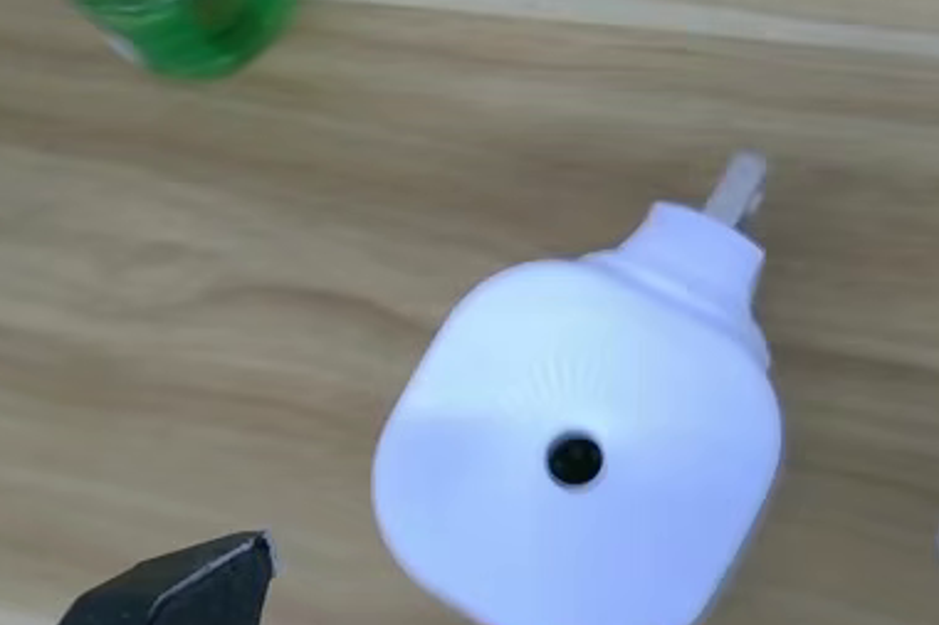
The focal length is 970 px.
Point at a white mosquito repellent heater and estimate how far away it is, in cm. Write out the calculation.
Location: (581, 448)
Edge pixels: (460, 304), (774, 475)
Size in pixels = √((774 - 460)² + (475 - 304)²) = 358 px
Actual size ≈ 4.7 cm
Depth = focal length · actual size / size in pixels = 970 · 4.7 / 358 = 12.7 cm
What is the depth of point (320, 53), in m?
0.206
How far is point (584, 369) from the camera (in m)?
0.125
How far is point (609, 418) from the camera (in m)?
0.124
